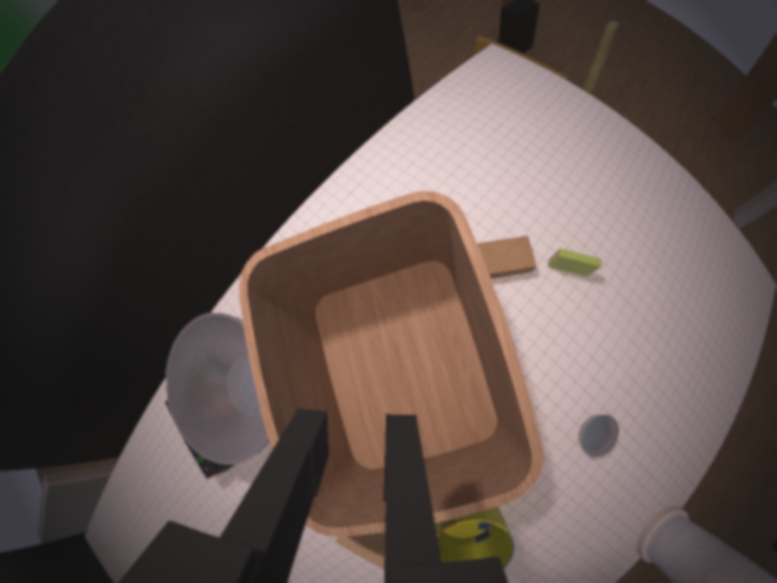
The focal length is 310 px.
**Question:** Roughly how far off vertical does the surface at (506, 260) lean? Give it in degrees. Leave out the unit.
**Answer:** 90

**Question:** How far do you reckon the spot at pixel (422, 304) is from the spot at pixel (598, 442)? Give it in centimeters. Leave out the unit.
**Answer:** 28

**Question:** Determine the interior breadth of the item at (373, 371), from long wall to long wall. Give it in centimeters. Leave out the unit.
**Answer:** 17

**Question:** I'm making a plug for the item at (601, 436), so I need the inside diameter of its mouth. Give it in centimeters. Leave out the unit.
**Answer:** 5

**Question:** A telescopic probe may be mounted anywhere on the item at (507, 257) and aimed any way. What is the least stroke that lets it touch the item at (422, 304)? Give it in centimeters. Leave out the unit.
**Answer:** 2

